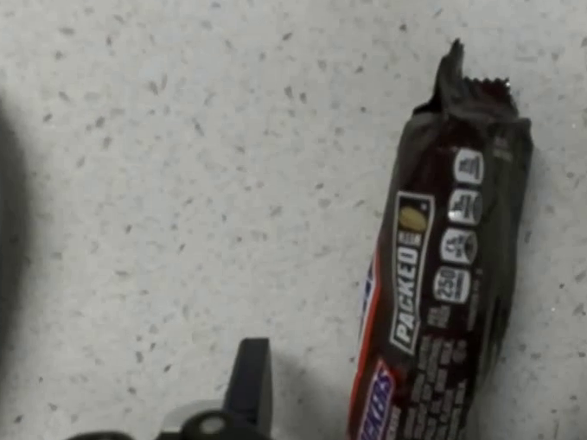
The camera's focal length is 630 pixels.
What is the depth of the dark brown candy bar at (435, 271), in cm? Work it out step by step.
Real size ≈ 3.3 cm
Endpoints: (373, 260), (512, 286)
Apparent size = √((512 − 373)² + (286 − 260)²) = 141 px
Distance from the camera = focal length × real size / apparent size = 630 × 3.3 / 141 = 14.7 cm
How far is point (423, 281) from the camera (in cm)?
14.0
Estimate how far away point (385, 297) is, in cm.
15.3
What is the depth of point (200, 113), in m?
0.164
